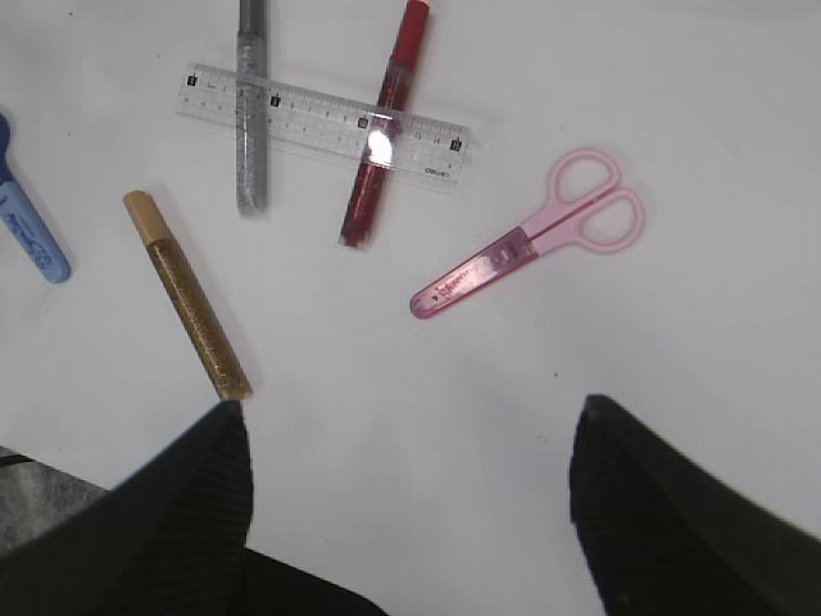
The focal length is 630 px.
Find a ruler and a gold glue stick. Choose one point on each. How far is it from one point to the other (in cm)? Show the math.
Ruler: pixel (417, 146), depth ≈ 31.6 cm
Gold glue stick: pixel (198, 317), depth ≈ 33.7 cm
Gap across the image ≈ 14.6 cm
Depth gap = 33.7 - 31.6 = 2.1 cm
Distance = √(gap across the image² + depth gap²) = √(14.6² + 2.1²) = 14.8 cm
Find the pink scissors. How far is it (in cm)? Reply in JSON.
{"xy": [554, 227], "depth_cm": 31.2}
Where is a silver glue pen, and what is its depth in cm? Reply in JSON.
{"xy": [252, 54], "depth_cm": 34.1}
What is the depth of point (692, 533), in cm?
7.5
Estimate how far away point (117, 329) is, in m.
0.362
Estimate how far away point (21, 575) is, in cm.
6.7
